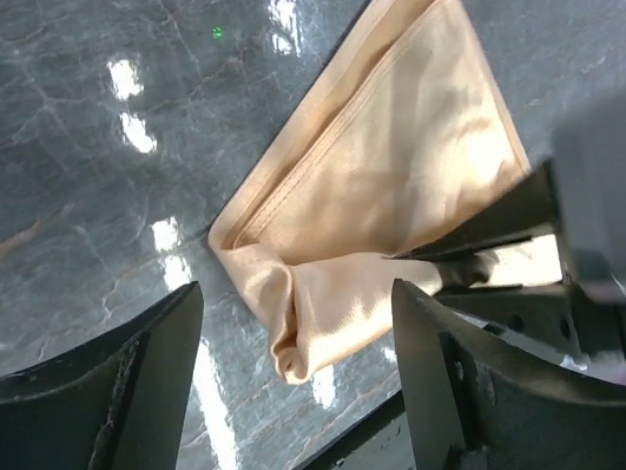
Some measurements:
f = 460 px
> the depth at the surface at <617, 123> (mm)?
About 90 millimeters from the camera.
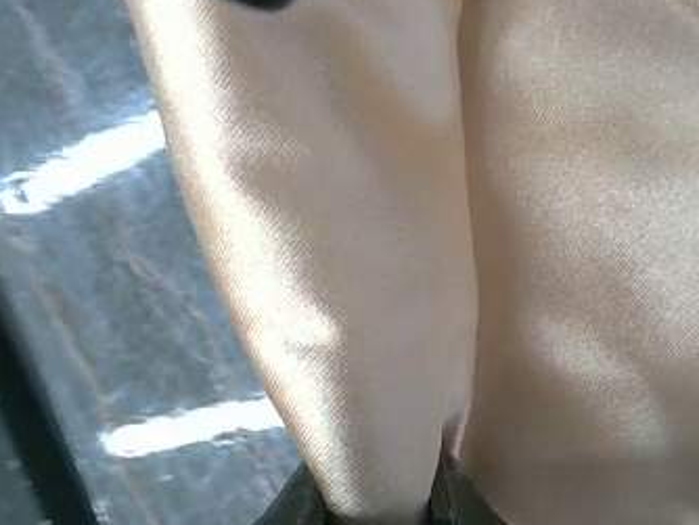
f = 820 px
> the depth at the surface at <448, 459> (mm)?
About 134 millimeters from the camera.
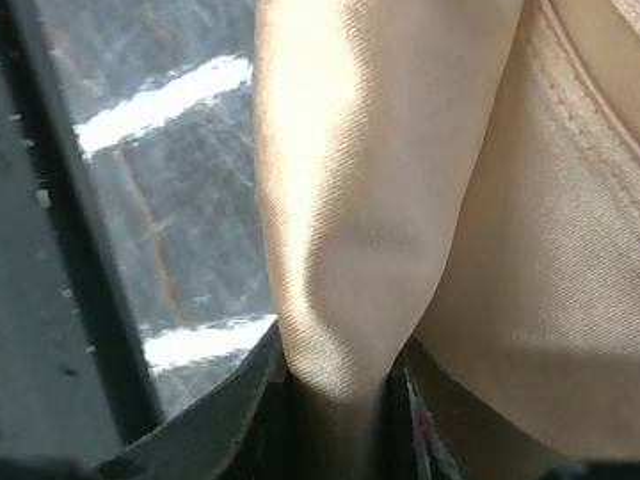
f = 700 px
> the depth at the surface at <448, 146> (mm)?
About 111 millimeters from the camera.
